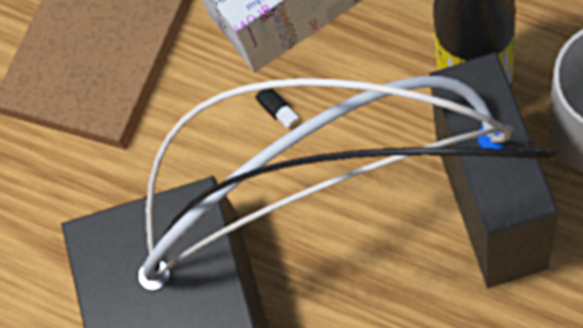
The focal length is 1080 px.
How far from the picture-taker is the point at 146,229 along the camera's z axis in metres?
0.808

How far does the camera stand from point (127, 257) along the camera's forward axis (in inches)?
31.59

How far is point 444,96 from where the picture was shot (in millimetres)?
748

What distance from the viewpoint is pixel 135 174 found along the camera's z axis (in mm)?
917

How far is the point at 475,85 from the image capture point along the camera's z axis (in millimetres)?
748

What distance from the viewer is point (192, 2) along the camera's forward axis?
0.972 metres

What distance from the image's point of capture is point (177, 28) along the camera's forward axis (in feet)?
3.144

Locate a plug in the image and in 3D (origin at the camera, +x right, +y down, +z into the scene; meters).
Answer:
(276, 107), at (-0.011, -0.046, 0.903)

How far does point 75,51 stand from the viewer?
0.947m
